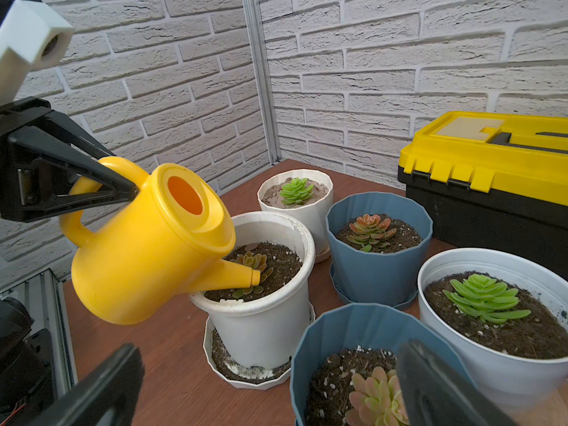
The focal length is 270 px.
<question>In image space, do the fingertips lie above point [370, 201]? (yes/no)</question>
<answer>No.</answer>
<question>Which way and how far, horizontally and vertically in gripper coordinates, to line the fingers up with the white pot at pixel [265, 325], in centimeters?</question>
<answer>The in-plane displacement from the gripper axis to the white pot at pixel [265, 325] amounts to 0.8 centimeters to the left and 15.5 centimeters down.</answer>
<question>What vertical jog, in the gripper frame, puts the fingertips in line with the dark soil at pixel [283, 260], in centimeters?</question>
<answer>In the gripper's own frame, the vertical correction needed to align with the dark soil at pixel [283, 260] is 14.7 centimeters down.</answer>
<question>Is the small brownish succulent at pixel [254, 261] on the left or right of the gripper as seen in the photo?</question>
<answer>Left, as far as I can tell.</answer>
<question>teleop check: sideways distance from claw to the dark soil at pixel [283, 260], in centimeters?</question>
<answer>Should be 1.5 centimeters to the right.</answer>
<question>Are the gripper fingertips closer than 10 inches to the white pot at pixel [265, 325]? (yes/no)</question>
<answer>Yes</answer>
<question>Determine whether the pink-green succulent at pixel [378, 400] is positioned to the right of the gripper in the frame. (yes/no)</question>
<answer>Yes</answer>
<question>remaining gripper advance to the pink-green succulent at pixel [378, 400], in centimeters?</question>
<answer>Looks like 6.5 centimeters.</answer>
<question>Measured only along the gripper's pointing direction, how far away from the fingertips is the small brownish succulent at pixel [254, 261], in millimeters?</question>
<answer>Approximately 224 millimeters.</answer>
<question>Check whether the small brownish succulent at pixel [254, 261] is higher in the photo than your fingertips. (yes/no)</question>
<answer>Yes.</answer>
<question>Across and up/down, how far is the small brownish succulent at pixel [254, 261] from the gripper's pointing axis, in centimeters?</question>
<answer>Shift 2.6 centimeters to the left and 13.4 centimeters down.</answer>
